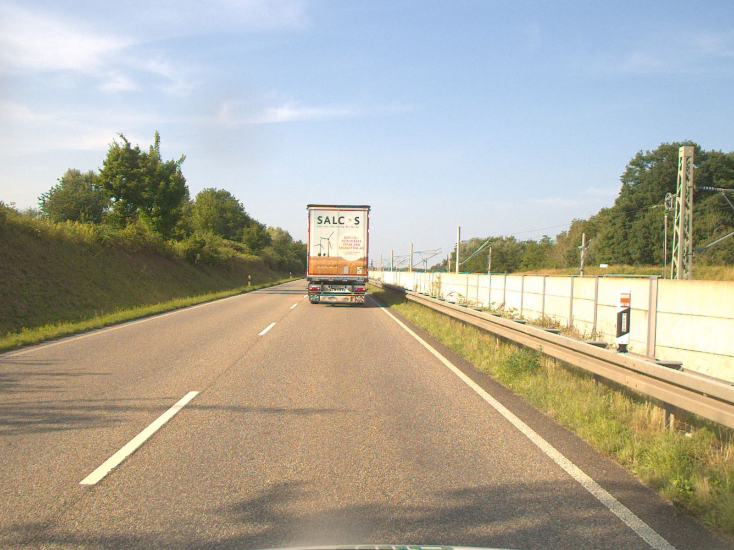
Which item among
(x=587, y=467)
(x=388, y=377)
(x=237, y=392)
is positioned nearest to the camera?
(x=587, y=467)

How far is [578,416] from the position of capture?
7.63 metres

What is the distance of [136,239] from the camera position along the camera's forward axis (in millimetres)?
42613

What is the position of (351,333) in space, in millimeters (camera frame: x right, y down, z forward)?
(-368, 1329, 17708)

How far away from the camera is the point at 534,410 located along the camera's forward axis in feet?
26.8

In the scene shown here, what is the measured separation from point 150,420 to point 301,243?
22.5 m

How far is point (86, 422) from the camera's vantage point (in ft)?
23.6

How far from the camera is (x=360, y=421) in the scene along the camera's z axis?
7427mm

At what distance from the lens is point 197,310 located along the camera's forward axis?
25522 millimetres

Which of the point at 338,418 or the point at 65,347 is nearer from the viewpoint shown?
the point at 338,418

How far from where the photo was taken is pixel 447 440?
674cm

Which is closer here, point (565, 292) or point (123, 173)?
point (565, 292)

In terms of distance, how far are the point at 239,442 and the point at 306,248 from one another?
75.7 feet

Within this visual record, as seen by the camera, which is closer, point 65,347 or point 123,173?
point 65,347

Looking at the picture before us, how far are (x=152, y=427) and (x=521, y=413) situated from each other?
3.81 metres

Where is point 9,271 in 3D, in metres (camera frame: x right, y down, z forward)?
(-11.07, -0.12, 22.76)

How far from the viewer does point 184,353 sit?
42.8 ft

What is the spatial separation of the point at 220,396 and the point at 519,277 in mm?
41426

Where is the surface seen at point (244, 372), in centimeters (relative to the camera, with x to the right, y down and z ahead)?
(-178, 135, 1072)

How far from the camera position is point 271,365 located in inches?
462

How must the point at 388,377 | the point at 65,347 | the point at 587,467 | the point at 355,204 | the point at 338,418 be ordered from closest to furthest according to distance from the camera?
the point at 587,467
the point at 338,418
the point at 388,377
the point at 65,347
the point at 355,204

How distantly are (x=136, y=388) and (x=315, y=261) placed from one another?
20.7 metres

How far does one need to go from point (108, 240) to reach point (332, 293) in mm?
11895
